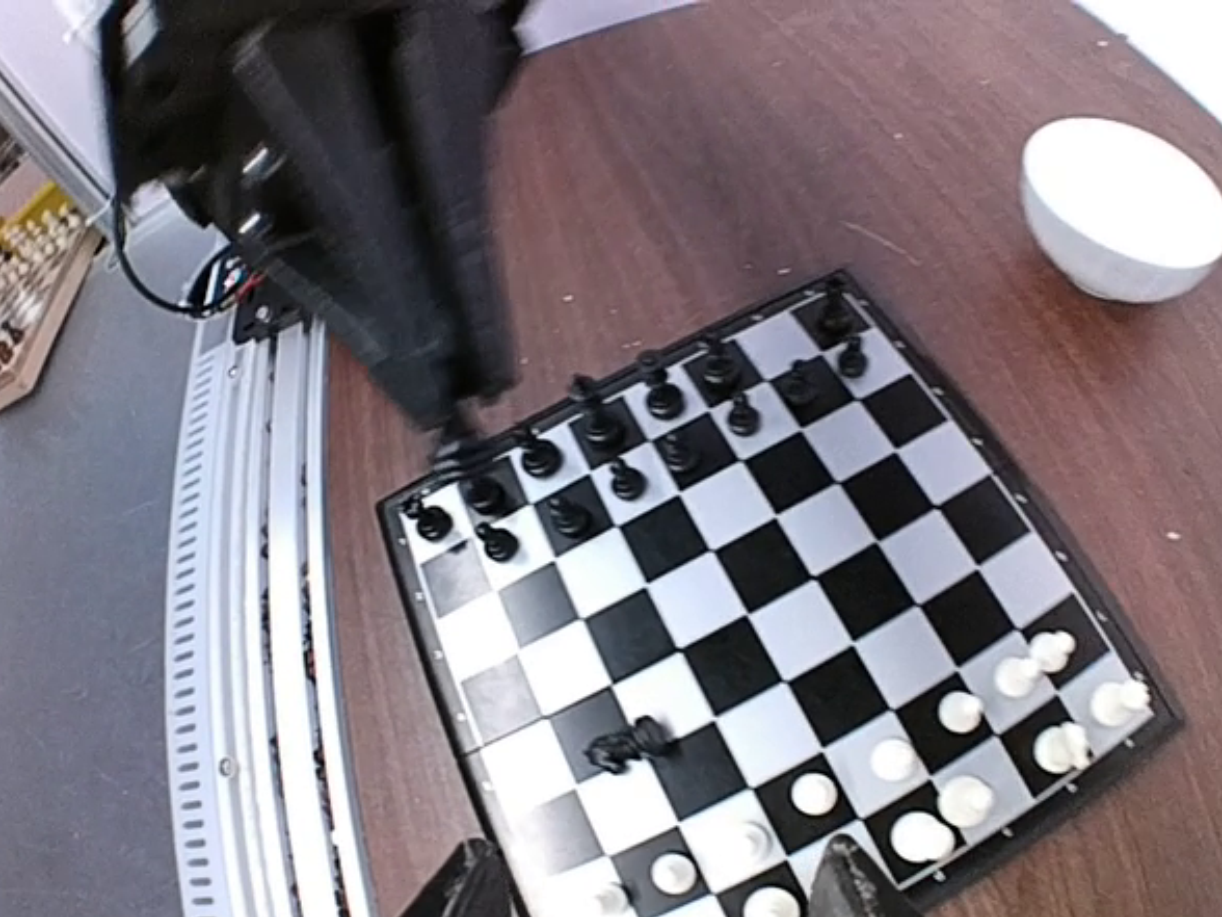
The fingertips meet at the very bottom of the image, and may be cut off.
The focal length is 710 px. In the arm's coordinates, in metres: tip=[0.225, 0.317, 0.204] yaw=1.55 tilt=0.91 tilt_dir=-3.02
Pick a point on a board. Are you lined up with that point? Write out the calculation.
Board: at (848, 562)
Going straight down, the gripper lands at: (737, 849)
Error right in the image ~ 0.053 m
Error up in the image ~ 0.113 m
Image right, in the arm's axes = (cos(yaw), sin(yaw)) = (cos(1.55), sin(1.55)) = (0.021, 1.000)
Image up, in the arm's axes = (-sin(yaw), cos(yaw)) = (-1.000, 0.021)
Move = error right * image right + error up * image up = 0.053 * (0.021, 1.000) + 0.113 * (-1.000, 0.021) = (-0.112, 0.055) m
Goal = tip + move = (0.225, 0.317) + (-0.112, 0.055) = (0.113, 0.372) m
Length of the move = sqrt((-0.112)**2 + 0.055**2) = 0.125 m
Lined up (within 0.02 m)? 0.125 >= 0.02, so no
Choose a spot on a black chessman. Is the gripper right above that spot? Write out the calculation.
Black chessman: at (645, 739)
Going straight down, the gripper lands at: (737, 849)
Error right in the image ~ -0.033 m
Error up in the image ~ 0.045 m
Image right, in the arm's axes = (cos(yaw), sin(yaw)) = (cos(1.55), sin(1.55)) = (0.021, 1.000)
Image up, in the arm's axes = (-sin(yaw), cos(yaw)) = (-1.000, 0.021)
Move = error right * image right + error up * image up = -0.033 * (0.021, 1.000) + 0.045 * (-1.000, 0.021) = (-0.046, -0.032) m
Goal = tip + move = (0.225, 0.317) + (-0.046, -0.032) = (0.179, 0.285) m
Length of the move = sqrt((-0.046)**2 + (-0.032)**2) = 0.056 m
Lined up (within 0.02 m)? 0.056 >= 0.02, so no
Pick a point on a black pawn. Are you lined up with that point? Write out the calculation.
Black pawn: at (626, 479)
Going straight down, the gripper lands at: (737, 849)
Error right in the image ~ -0.040 m
Error up in the image ~ 0.160 m
Image right, in the arm's axes = (cos(yaw), sin(yaw)) = (cos(1.55), sin(1.55)) = (0.021, 1.000)
Image up, in the arm's axes = (-sin(yaw), cos(yaw)) = (-1.000, 0.021)
Move = error right * image right + error up * image up = -0.040 * (0.021, 1.000) + 0.160 * (-1.000, 0.021) = (-0.161, -0.037) m
Goal = tip + move = (0.225, 0.317) + (-0.161, -0.037) = (0.064, 0.280) m
Length of the move = sqrt((-0.161)**2 + (-0.037)**2) = 0.165 m
Lined up (within 0.02 m)? 0.165 >= 0.02, so no
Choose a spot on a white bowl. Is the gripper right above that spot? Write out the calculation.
White bowl: at (1125, 213)
Going straight down, the gripper lands at: (737, 849)
Error right in the image ~ 0.260 m
Error up in the image ~ 0.302 m
Image right, in the arm's axes = (cos(yaw), sin(yaw)) = (cos(1.55), sin(1.55)) = (0.021, 1.000)
Image up, in the arm's axes = (-sin(yaw), cos(yaw)) = (-1.000, 0.021)
Move = error right * image right + error up * image up = 0.260 * (0.021, 1.000) + 0.302 * (-1.000, 0.021) = (-0.297, 0.266) m
Goal = tip + move = (0.225, 0.317) + (-0.297, 0.266) = (-0.072, 0.583) m
Length of the move = sqrt((-0.297)**2 + 0.266**2) = 0.399 m
Lined up (within 0.02 m)? 0.399 >= 0.02, so no
